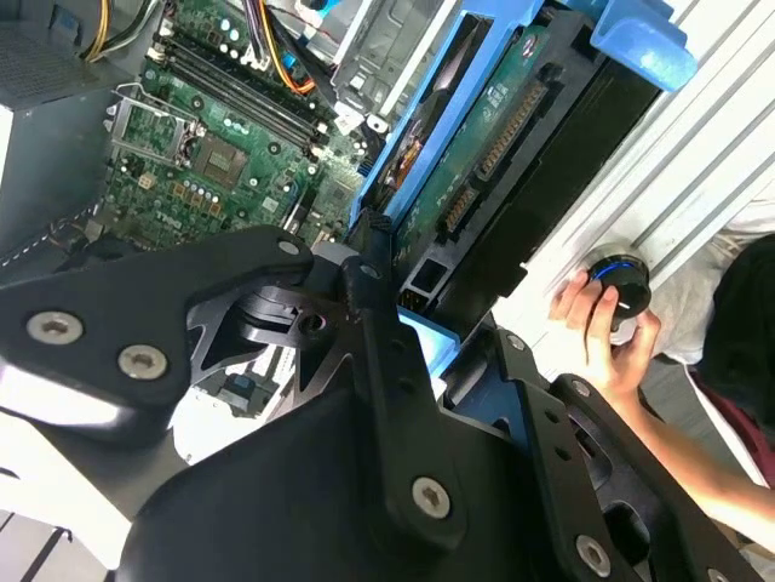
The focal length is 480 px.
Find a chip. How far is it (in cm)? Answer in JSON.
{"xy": [219, 163], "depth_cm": 44.3}
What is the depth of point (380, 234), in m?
0.143
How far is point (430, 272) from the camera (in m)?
0.128
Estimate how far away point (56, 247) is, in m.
0.413
